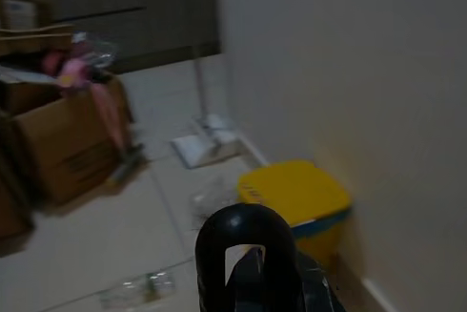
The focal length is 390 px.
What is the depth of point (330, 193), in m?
0.853
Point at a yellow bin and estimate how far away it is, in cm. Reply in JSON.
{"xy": [317, 223], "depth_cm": 81.2}
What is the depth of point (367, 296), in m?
0.886
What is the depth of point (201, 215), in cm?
110.4
